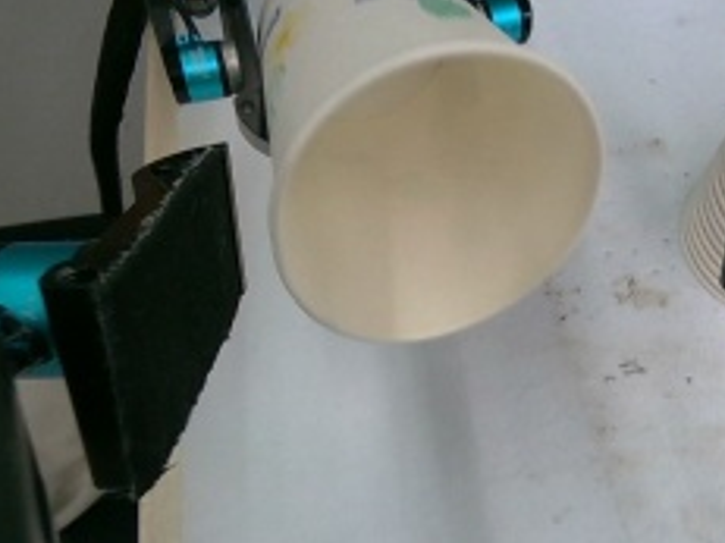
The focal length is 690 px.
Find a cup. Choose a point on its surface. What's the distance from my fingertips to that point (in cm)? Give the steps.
Where the fingertips would meet: pixel (483, 262), depth ~ 11.2 cm
Cup: pixel (425, 196), depth ~ 17.5 cm
Forward = object depth - fingertip depth = 17.5 - 11.2 = 6.3 cm
Right of the fingertips ~ -1.0 cm
Down from the fingertips ~ -1.3 cm
Total distance = sqrt(forward**2 + right**2 + down**2) = sqrt(6.3**2 + (-1.0)**2 + (-1.3)**2) = 6.5 cm
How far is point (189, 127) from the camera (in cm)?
30.4
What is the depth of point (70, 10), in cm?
118.5
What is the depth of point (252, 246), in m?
0.27
